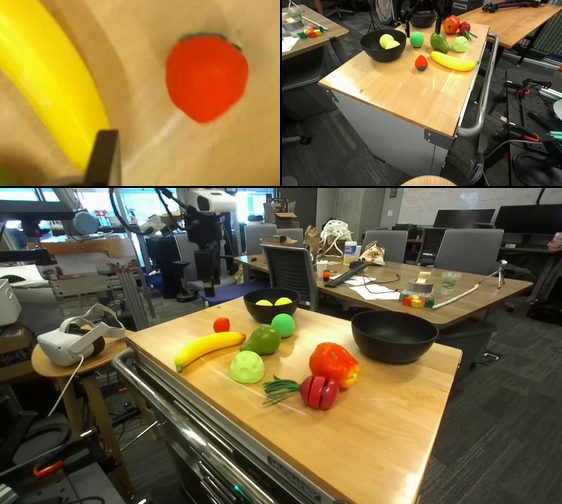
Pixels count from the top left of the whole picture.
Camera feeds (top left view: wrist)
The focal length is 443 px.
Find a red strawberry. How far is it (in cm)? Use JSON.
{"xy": [207, 76], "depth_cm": 23.3}
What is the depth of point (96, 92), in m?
0.252
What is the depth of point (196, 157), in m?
0.287
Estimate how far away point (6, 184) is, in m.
0.271
